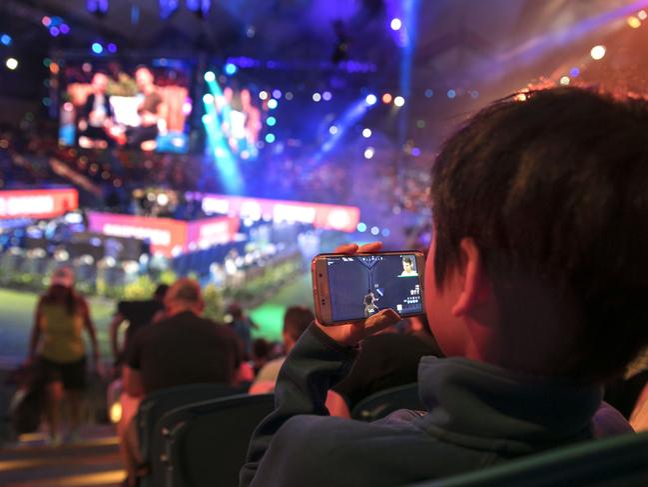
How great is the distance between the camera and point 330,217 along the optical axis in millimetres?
10820

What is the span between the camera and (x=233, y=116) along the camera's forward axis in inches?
565

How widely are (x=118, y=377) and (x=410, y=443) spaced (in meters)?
5.48

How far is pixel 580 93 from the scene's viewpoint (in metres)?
0.74

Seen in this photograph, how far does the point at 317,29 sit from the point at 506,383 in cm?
1629

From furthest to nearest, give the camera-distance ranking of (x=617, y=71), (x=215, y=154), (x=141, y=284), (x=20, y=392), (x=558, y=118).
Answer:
(x=215, y=154) > (x=141, y=284) > (x=20, y=392) > (x=617, y=71) > (x=558, y=118)

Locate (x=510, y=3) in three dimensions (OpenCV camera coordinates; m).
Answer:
(3.67, -4.70, 13.20)

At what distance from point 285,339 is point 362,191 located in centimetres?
1465

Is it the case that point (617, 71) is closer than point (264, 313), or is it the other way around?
point (617, 71)

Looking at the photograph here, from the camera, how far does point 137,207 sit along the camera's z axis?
46.2 ft

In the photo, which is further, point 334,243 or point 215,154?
point 215,154

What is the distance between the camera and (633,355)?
74cm

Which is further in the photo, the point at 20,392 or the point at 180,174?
the point at 180,174

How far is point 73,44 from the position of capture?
17.5 metres

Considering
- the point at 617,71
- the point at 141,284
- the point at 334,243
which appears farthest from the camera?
the point at 334,243

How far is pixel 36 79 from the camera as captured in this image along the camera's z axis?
64.2ft

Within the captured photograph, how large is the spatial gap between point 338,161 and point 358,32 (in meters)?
4.58

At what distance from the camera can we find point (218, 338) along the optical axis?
3.47 meters

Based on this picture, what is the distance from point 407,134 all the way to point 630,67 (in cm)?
1955

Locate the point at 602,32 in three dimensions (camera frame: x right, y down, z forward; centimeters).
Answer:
(494, -374, 1192)

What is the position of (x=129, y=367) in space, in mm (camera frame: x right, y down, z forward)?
(-1017, 646, 3510)

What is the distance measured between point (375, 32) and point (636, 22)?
7.36m

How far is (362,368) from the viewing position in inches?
91.1
